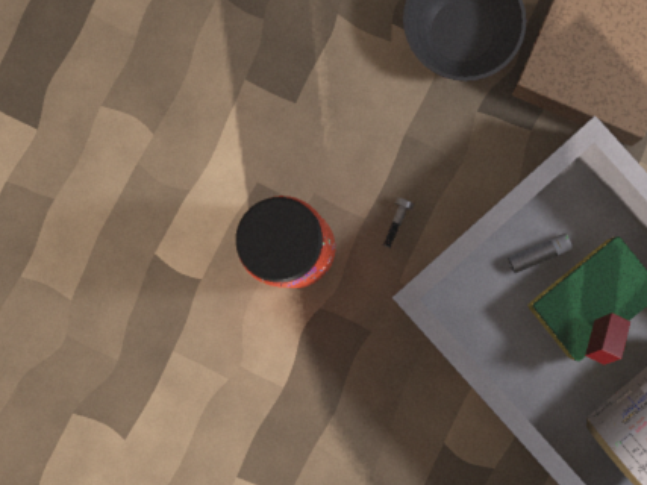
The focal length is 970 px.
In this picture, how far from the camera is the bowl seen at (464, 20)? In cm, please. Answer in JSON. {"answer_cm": 78.1}
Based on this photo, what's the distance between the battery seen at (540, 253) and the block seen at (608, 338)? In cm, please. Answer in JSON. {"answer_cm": 9.4}
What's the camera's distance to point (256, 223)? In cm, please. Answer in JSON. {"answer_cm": 67.7}
